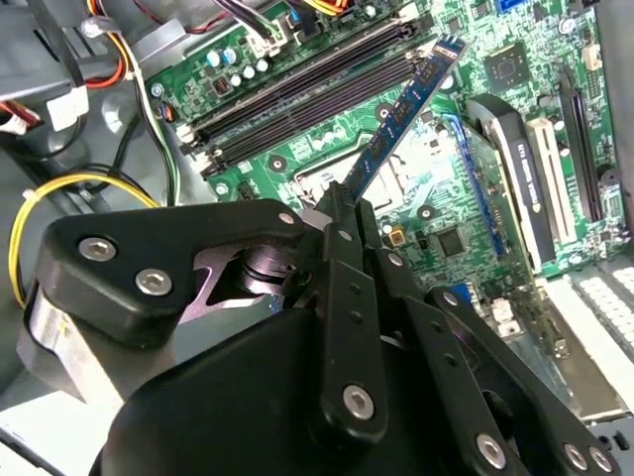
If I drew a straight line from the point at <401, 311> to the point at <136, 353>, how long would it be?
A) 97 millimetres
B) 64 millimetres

B

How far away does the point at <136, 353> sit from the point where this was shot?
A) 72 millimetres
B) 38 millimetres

A

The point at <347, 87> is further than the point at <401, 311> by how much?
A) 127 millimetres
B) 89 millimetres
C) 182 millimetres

A

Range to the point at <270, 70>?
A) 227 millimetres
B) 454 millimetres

A

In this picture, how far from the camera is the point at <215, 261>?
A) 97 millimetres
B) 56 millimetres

A

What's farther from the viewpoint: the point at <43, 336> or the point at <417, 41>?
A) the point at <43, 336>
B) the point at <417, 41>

B

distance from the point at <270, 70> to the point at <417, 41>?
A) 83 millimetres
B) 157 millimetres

A

